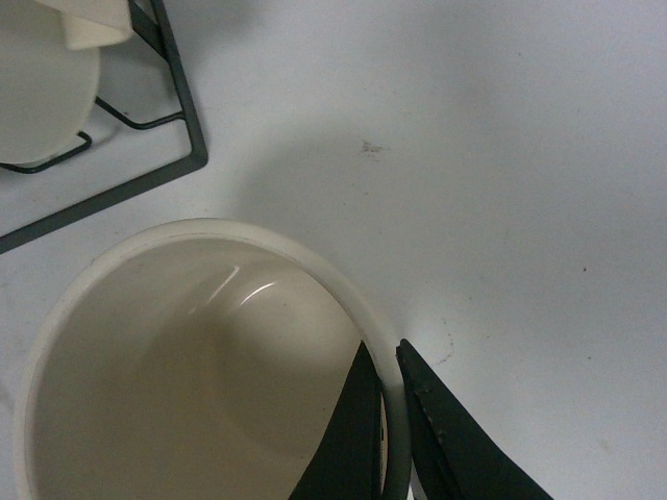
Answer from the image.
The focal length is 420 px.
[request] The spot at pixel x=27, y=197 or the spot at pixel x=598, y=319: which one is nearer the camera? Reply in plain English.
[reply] Comparing the spot at pixel x=27, y=197 with the spot at pixel x=598, y=319, the nearer to the camera is the spot at pixel x=598, y=319.
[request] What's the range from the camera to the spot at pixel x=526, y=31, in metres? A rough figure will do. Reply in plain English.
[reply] The camera's distance to the spot at pixel x=526, y=31 comes out to 0.19 m.
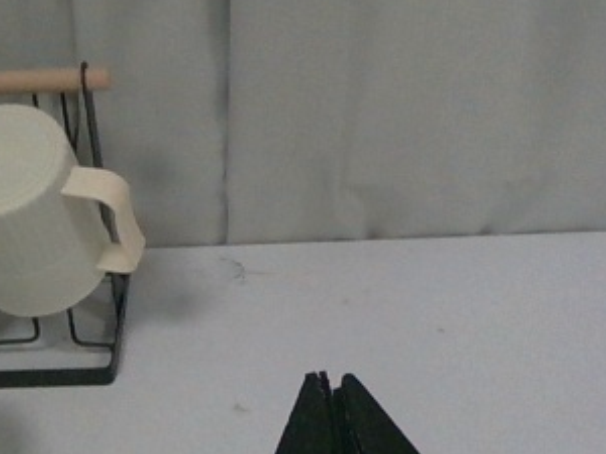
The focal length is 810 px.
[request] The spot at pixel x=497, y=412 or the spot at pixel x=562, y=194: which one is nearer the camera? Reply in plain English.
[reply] Comparing the spot at pixel x=497, y=412 with the spot at pixel x=562, y=194, the nearer to the camera is the spot at pixel x=497, y=412.
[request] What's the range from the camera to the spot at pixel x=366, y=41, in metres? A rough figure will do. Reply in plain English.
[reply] The camera's distance to the spot at pixel x=366, y=41 comes out to 0.52 m.
